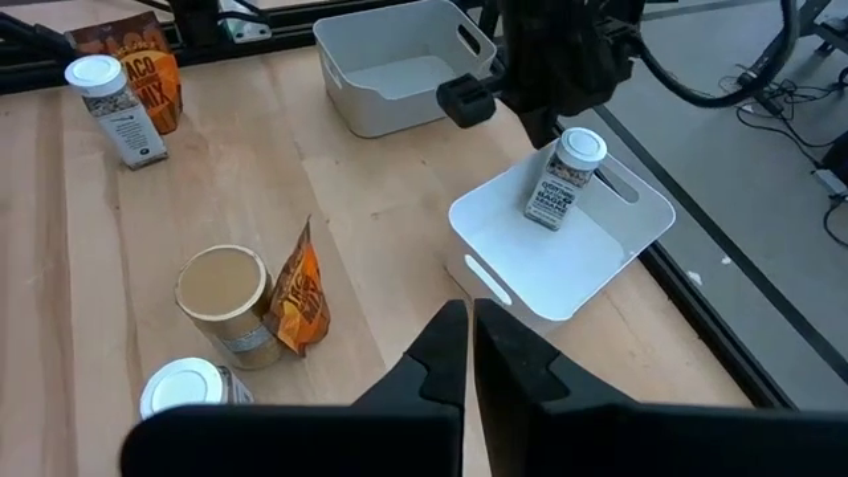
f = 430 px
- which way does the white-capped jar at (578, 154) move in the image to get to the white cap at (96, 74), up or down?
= up
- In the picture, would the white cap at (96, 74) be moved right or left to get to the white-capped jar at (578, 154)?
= right
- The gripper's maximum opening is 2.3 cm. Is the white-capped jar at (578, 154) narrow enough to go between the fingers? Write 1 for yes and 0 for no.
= 0
